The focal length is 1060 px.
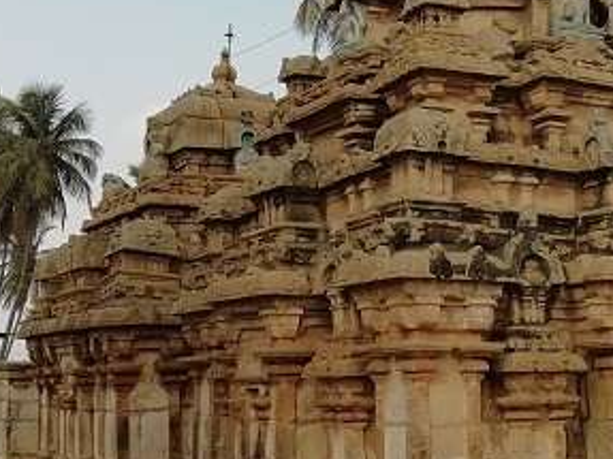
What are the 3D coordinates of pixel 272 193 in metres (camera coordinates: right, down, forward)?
(-0.34, -0.38, 11.11)

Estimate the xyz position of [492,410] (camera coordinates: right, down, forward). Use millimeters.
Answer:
(1634, 1596, 9255)

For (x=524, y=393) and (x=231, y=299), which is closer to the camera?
(x=524, y=393)

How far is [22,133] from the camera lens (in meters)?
42.1

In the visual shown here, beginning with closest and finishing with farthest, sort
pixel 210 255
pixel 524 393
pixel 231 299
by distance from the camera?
pixel 524 393, pixel 231 299, pixel 210 255

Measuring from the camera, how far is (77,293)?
61.5ft

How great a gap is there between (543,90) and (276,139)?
13.4 feet

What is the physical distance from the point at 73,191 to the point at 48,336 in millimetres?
24019

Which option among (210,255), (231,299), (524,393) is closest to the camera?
(524,393)

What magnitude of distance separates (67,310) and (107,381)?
9.89 ft

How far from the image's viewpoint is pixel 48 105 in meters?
42.1

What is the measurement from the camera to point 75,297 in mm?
18776

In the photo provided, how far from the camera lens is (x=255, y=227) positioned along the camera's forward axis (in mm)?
12070

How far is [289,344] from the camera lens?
34.0 feet

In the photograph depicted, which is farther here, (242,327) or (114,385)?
(114,385)

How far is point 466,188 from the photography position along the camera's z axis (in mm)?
9855

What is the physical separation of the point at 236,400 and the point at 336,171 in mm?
2676

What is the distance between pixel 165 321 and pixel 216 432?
10.1 feet

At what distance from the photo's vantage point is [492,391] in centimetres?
929

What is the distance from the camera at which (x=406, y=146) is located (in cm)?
930

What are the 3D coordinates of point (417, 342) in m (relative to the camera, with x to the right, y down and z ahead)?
(0.92, 0.93, 8.76)

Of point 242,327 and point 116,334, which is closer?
point 242,327

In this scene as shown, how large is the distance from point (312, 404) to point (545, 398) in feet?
7.63
